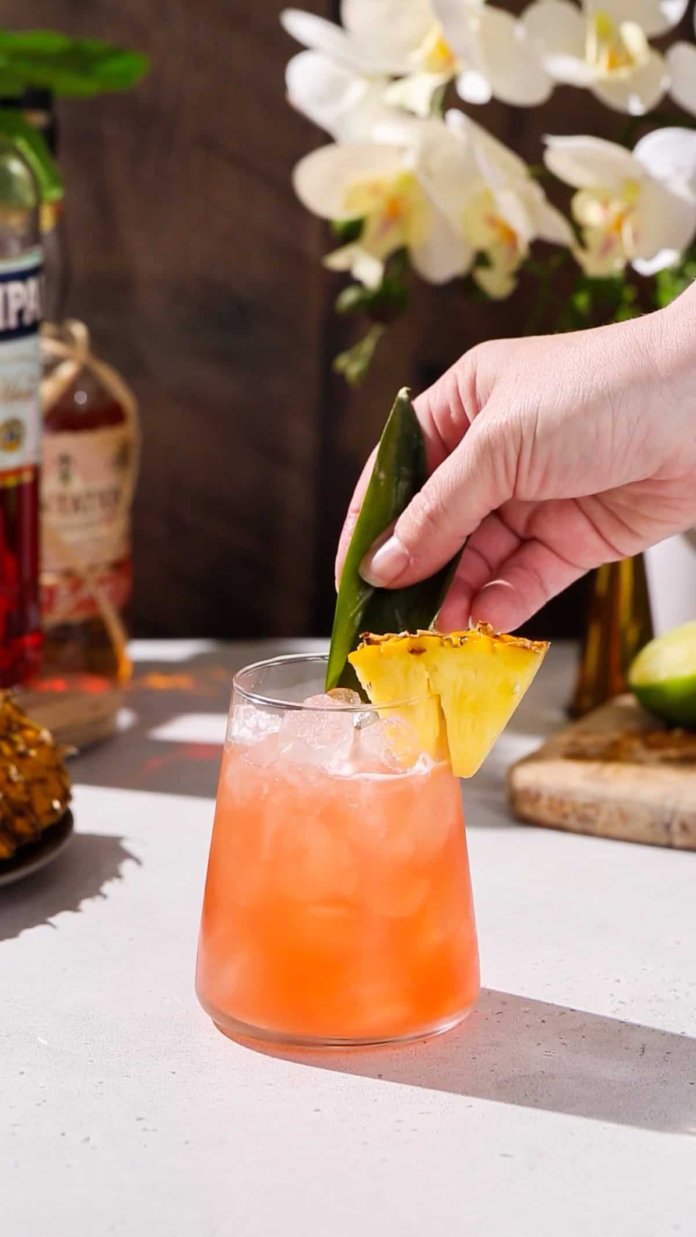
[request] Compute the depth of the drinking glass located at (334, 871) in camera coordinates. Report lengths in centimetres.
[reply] 66.6
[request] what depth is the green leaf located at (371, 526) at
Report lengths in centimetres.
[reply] 73.8
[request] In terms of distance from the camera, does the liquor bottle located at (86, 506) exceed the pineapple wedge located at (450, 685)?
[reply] Yes.
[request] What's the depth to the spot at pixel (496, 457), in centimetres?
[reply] 73.4
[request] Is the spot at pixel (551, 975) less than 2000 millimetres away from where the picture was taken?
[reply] Yes.
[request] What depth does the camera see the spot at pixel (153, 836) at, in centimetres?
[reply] 87.6
